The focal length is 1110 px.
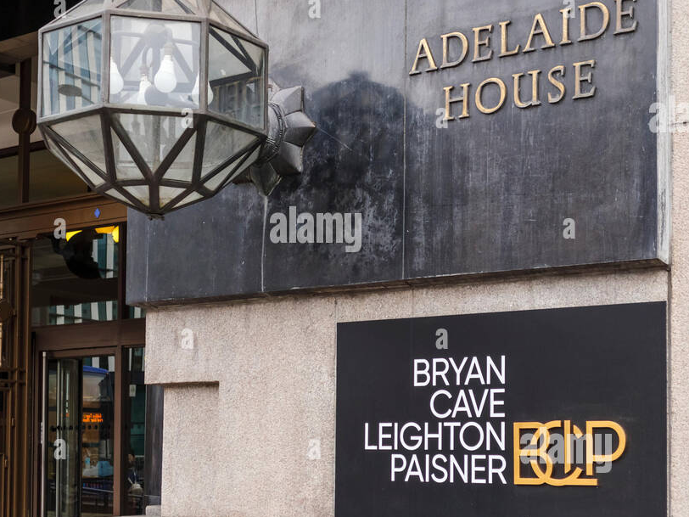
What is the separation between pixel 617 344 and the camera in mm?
4488

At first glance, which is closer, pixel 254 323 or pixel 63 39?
pixel 63 39

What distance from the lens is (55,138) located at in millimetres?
4787

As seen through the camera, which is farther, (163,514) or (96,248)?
(96,248)

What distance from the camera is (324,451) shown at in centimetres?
533

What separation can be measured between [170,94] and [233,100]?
0.39 m

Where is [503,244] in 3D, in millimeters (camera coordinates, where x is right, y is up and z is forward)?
(684, 62, 4794)

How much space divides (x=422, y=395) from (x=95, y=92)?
1953mm

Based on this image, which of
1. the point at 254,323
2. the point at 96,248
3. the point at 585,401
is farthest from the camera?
the point at 96,248

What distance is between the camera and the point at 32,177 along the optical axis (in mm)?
10675

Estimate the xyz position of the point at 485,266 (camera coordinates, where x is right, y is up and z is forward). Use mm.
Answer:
(613, -37, 4830)

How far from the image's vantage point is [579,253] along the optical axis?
4.56 m

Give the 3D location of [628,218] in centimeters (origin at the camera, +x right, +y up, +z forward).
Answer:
(113, 16, 445)

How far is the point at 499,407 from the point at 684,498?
2.82 feet

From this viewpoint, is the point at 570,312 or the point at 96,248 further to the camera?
the point at 96,248

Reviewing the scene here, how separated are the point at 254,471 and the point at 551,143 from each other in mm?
2221

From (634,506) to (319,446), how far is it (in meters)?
1.60

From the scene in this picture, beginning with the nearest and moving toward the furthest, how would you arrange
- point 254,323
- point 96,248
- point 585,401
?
point 585,401
point 254,323
point 96,248

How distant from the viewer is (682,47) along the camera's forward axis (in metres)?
4.49

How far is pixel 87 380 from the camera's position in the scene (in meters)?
10.2

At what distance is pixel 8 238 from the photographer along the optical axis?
10.4 metres

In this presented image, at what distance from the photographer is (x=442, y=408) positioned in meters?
4.95

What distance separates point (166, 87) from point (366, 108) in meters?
1.15
